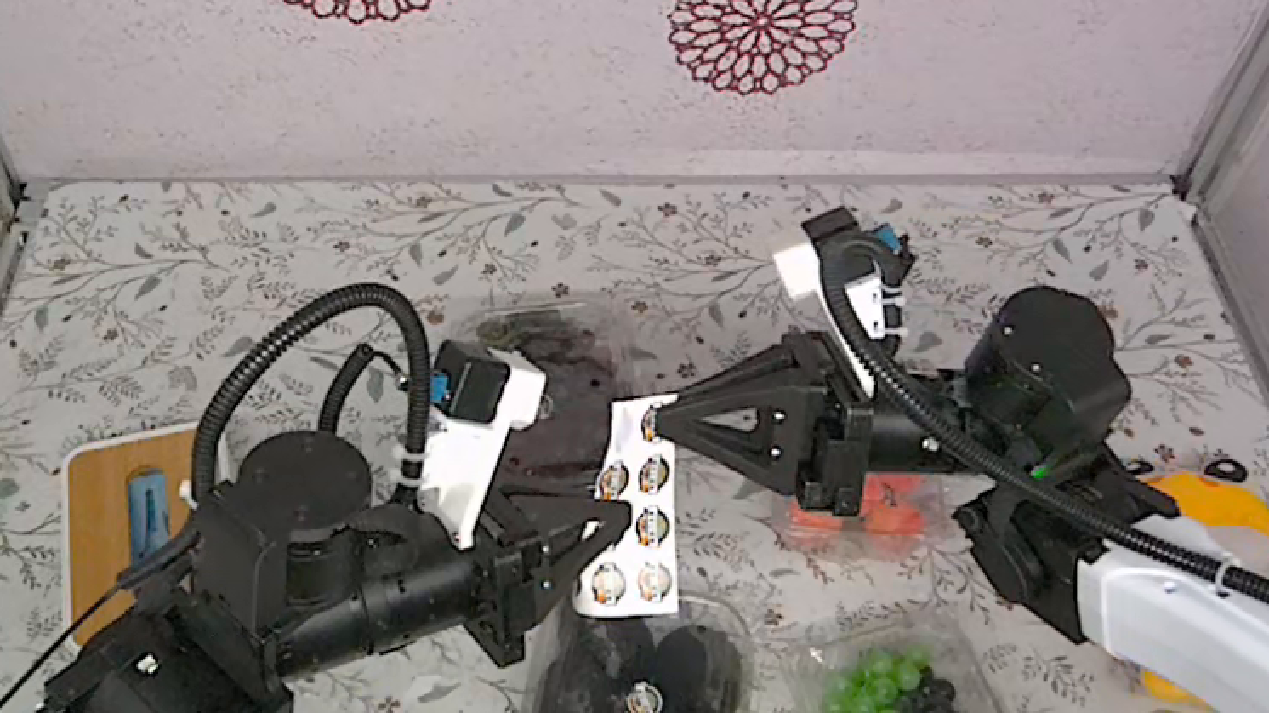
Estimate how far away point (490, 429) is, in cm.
59.9
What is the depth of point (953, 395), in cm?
65.6
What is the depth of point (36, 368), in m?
1.104
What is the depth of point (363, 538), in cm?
54.8
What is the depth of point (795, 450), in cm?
65.5
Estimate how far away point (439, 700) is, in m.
0.914
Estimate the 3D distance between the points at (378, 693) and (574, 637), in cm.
15.5
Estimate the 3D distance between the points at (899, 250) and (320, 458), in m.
0.309
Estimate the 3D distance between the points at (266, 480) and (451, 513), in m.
0.121
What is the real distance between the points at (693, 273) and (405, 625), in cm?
64.6
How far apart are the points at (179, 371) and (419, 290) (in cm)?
22.2
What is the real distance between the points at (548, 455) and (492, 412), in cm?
38.2
